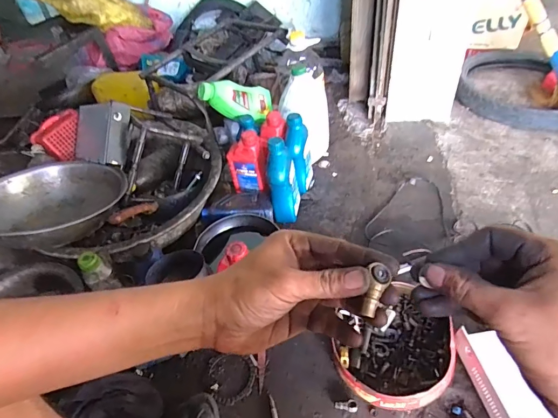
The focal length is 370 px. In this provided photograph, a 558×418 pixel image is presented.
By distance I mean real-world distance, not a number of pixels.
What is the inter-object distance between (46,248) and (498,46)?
1.760 meters

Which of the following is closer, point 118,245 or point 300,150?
point 118,245

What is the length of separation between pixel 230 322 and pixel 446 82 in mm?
1202

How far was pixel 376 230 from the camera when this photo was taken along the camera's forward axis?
3.314ft

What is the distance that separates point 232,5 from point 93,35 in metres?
0.619

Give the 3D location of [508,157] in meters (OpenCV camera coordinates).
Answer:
(0.715, -0.160, 1.166)

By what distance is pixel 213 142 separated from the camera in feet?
3.726

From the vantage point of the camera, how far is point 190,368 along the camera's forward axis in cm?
82.3

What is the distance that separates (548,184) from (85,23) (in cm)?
179.5

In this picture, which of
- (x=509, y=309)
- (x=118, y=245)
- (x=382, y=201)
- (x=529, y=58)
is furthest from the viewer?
(x=529, y=58)

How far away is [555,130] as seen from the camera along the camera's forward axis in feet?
3.945

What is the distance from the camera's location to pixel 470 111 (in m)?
1.346

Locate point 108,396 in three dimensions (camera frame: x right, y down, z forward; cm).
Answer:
(-33.8, 37.2, 74.2)

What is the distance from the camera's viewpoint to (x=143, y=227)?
42.90 inches

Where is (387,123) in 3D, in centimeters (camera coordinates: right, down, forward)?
(38.8, -30.6, 134.1)

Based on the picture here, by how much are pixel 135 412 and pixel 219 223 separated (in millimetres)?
474

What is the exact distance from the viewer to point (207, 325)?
0.294 m

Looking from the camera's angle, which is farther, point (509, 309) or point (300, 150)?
point (300, 150)

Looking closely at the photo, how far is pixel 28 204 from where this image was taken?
1.030 metres

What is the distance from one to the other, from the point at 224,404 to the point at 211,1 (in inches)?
65.97

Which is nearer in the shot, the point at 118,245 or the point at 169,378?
the point at 169,378

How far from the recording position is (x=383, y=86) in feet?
4.129

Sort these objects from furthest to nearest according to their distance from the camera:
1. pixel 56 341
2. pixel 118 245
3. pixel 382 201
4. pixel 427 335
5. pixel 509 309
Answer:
1. pixel 382 201
2. pixel 118 245
3. pixel 427 335
4. pixel 56 341
5. pixel 509 309
